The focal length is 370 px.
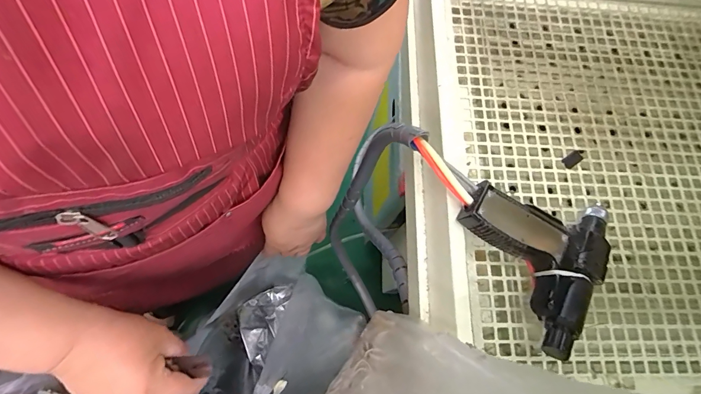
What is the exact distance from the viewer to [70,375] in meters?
0.295

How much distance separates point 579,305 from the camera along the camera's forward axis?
0.980ft

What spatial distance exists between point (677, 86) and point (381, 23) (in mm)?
382

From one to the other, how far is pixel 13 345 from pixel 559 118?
0.512 metres

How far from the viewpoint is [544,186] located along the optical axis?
1.223 feet

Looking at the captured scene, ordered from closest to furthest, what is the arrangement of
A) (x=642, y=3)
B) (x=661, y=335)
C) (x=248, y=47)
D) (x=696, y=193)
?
(x=248, y=47), (x=661, y=335), (x=696, y=193), (x=642, y=3)

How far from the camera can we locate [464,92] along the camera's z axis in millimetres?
402

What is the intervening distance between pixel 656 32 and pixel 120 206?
0.589 meters

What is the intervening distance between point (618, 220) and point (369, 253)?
755mm

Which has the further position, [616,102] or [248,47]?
[616,102]

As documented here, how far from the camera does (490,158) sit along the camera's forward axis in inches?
14.95

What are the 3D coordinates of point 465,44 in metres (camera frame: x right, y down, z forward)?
(0.130, -0.173, 0.421)

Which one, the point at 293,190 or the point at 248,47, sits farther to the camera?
the point at 293,190

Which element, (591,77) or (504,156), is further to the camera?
(591,77)

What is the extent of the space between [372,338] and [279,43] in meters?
0.276

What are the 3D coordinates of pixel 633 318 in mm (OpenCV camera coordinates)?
(258, 111, 339)

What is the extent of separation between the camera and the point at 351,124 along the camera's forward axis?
1.070 feet

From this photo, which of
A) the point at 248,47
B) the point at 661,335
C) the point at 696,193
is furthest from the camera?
the point at 696,193

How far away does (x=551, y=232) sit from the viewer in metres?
0.314

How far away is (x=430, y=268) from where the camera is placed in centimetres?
33.6

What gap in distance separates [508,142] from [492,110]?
3.9 cm

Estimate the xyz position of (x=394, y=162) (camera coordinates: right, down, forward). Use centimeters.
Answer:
(8.2, -6.5, 69.4)

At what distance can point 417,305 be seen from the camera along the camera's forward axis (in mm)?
331
